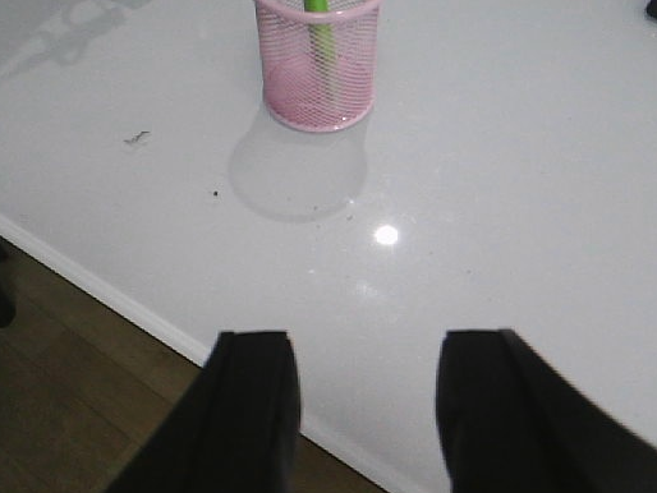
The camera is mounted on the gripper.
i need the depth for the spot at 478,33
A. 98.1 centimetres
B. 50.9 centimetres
B.
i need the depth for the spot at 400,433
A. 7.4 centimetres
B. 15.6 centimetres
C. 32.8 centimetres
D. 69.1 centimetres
C.
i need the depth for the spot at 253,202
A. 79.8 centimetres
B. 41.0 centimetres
B.
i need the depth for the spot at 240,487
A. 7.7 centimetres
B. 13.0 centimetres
A.
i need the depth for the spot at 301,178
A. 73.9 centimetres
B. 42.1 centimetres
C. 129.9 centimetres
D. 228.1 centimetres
B.
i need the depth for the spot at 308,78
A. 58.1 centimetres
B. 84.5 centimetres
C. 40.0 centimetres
C.
